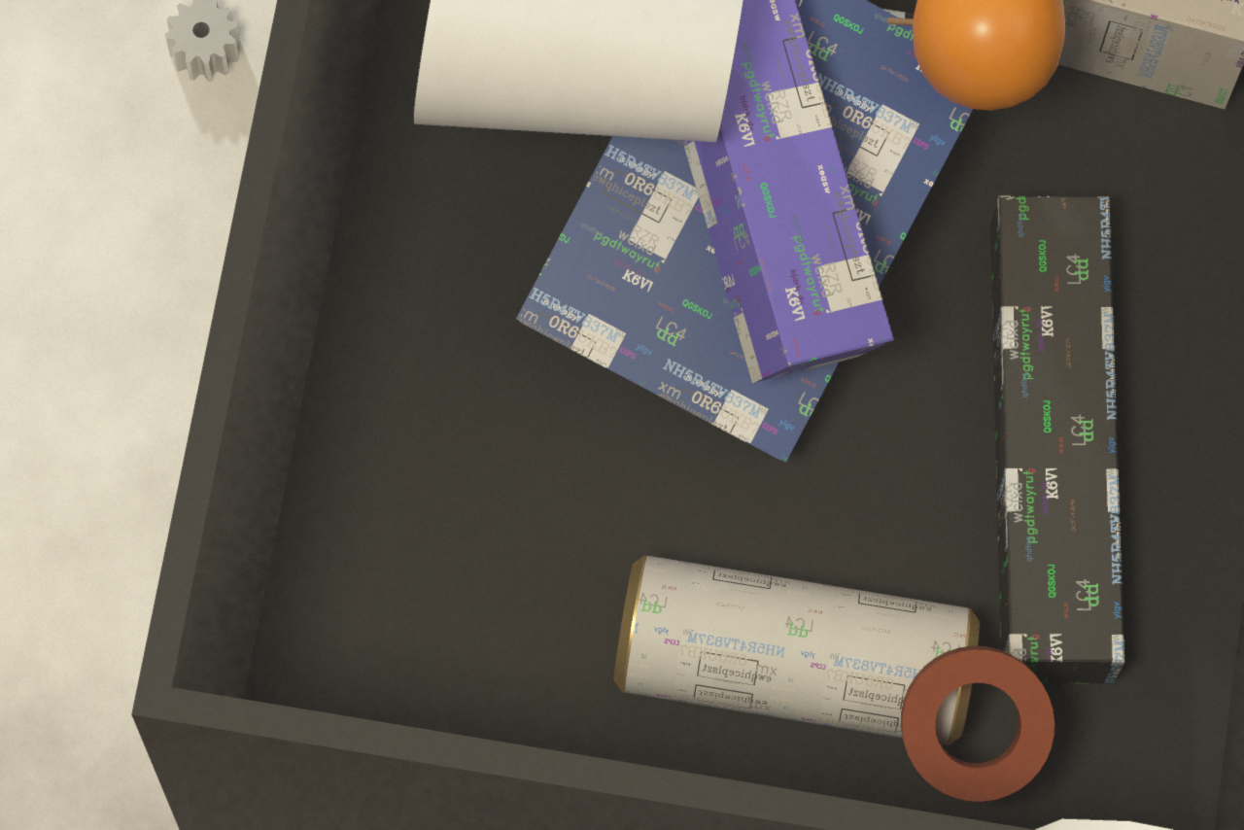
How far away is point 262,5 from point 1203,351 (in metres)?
0.41

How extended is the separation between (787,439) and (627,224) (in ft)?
0.34

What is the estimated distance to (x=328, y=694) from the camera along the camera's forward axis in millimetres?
1660

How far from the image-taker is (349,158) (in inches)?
67.89

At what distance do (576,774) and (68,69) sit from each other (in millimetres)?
453

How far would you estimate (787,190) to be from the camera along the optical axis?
1598 millimetres

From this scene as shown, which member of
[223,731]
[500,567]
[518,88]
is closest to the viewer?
[223,731]

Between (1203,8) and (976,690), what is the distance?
0.28 m

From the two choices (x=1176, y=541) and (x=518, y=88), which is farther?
(x=1176, y=541)

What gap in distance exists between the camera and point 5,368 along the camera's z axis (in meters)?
1.70

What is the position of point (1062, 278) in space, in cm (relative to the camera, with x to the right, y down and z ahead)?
(17.2, -5.3, 167.6)

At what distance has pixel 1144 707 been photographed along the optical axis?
65.48 inches

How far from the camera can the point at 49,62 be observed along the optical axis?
173.8 centimetres

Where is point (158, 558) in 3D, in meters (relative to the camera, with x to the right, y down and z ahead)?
(-0.181, 0.056, 1.678)

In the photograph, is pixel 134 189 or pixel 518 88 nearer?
pixel 518 88

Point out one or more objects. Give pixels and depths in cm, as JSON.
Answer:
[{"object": "gear", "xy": [202, 39], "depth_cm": 172.1}, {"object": "can", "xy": [784, 646], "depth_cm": 161.4}]

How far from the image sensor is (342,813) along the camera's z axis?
1537 mm

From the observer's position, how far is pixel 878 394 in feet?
5.57
